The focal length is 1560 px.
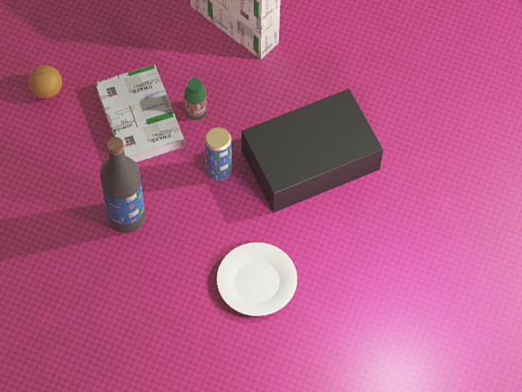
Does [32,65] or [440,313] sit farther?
[32,65]

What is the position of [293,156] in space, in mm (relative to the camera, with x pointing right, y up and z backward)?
(64, 79, -3116)

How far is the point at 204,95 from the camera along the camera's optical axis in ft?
10.460

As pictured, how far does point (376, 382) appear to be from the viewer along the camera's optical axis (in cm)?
299.1

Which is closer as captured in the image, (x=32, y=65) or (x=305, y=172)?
(x=305, y=172)

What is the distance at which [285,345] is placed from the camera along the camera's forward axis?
3024 mm

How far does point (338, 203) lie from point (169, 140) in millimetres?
370

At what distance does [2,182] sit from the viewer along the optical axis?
3.182 m

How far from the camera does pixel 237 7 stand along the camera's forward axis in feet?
10.576

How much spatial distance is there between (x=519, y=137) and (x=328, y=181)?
42.6 cm

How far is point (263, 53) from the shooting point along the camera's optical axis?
331.2 cm

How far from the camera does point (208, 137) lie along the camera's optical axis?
3.080 m

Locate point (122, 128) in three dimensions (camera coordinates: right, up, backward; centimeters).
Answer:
(-28.5, 13.9, -320.5)

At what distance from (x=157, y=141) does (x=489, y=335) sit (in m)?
0.777

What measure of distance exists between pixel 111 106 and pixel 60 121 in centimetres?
11.3

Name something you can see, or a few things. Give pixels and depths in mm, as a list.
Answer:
- bottle [121, 189]: 2965 mm
- book [140, 113]: 3221 mm

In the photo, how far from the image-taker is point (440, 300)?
10.075ft
